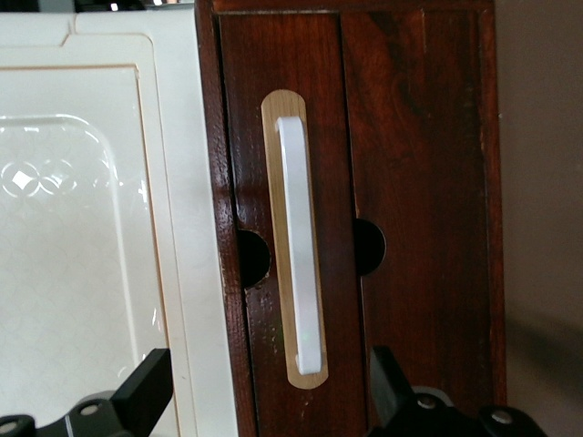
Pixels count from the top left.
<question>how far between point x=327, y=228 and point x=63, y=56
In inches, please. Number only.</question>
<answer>7.7</answer>
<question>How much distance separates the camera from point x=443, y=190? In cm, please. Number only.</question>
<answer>24.8</answer>
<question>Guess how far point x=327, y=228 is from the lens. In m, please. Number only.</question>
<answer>0.241</answer>
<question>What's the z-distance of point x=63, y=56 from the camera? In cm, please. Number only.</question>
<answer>21.3</answer>
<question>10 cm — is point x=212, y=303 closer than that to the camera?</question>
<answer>No</answer>
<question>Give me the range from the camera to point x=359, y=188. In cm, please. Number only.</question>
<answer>24.0</answer>
